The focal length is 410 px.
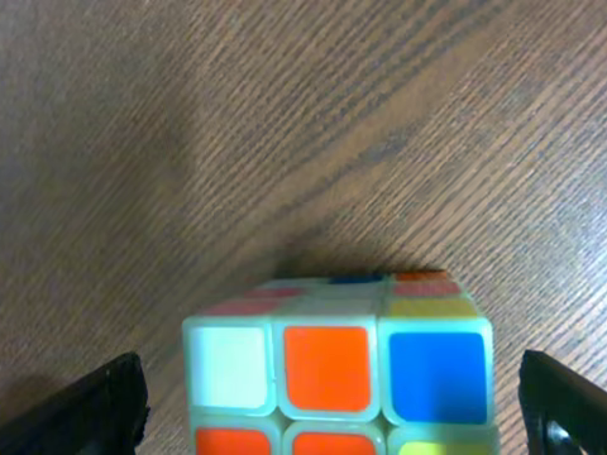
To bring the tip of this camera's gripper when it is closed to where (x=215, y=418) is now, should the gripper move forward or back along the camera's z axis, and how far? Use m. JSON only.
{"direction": "back", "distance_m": 0.018}

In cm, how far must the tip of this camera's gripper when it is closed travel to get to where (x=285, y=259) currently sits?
4.5

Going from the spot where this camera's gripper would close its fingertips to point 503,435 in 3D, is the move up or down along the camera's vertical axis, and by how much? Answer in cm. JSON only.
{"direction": "down", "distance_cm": 2.6}

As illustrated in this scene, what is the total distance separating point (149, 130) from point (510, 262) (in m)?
0.123

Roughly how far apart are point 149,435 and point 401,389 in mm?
114

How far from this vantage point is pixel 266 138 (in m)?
0.133

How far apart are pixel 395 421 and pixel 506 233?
71 mm

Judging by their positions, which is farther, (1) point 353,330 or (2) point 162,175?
(2) point 162,175

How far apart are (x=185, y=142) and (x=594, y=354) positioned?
14.1 cm

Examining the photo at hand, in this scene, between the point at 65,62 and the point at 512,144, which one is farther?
the point at 65,62

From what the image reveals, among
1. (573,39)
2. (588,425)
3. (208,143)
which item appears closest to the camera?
(588,425)

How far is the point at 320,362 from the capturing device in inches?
2.83

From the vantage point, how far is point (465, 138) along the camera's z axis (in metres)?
0.118

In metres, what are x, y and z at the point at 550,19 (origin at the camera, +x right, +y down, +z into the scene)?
(0.070, -0.059, 0.112)

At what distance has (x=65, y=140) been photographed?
15.1cm

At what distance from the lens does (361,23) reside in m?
0.125

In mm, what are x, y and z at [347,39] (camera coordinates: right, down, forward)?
(14, -58, 126)

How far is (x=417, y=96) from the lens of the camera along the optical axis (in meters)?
0.121

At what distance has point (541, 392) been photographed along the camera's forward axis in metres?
0.073

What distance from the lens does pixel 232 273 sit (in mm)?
136

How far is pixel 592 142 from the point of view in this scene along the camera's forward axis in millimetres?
110

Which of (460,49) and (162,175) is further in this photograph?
(162,175)

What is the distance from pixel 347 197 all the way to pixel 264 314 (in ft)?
0.194

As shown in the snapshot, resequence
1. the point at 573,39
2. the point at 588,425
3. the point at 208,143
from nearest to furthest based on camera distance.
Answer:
the point at 588,425, the point at 573,39, the point at 208,143

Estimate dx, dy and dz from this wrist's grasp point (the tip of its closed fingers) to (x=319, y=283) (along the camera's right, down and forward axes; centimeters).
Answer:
(0.1, -1.9, 2.1)

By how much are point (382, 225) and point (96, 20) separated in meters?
0.124

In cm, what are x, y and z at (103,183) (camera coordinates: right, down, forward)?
(-7.1, -1.5, 14.8)
